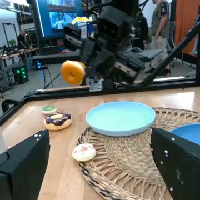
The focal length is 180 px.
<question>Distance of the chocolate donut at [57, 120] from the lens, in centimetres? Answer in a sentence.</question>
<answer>The chocolate donut at [57, 120] appears at a camera distance of 51.1 centimetres.</answer>
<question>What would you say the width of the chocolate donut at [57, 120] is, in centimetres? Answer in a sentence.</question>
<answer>A gripper closing on the chocolate donut at [57, 120] needs an opening of about 8.1 centimetres.</answer>
